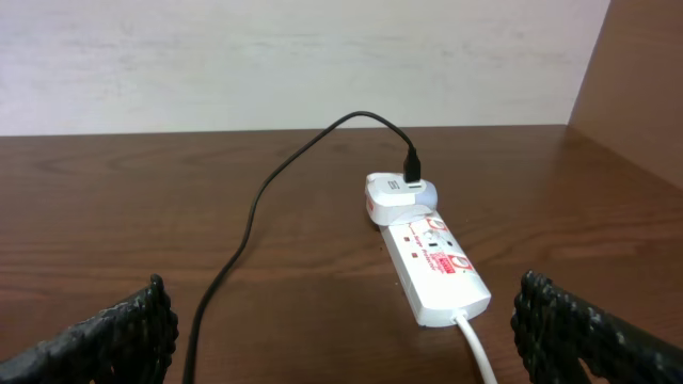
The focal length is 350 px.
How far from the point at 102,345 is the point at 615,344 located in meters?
0.098

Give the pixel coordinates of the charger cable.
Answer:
(240, 245)

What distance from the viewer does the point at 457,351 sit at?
0.833 feet

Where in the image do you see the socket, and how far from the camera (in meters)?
[438,266], 0.289 meters

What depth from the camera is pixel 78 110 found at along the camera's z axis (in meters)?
0.535

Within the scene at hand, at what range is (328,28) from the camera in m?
0.530

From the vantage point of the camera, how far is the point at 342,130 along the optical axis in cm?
60.6

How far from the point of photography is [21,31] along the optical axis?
47.2 centimetres

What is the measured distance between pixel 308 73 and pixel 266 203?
0.848 ft

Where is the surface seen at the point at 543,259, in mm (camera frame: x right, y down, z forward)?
(204, 69, 341)

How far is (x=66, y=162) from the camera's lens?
482 mm

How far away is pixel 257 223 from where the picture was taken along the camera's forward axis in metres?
0.379

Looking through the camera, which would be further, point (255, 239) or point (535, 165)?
point (535, 165)

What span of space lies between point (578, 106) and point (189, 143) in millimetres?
693

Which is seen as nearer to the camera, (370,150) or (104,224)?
(104,224)

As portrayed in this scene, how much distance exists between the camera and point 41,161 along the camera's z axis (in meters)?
0.484

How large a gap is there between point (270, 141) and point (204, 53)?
0.533 ft

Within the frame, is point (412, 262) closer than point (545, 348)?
No

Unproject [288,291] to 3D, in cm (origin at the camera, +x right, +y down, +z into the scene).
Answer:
(-4.3, 8.8, 29.9)
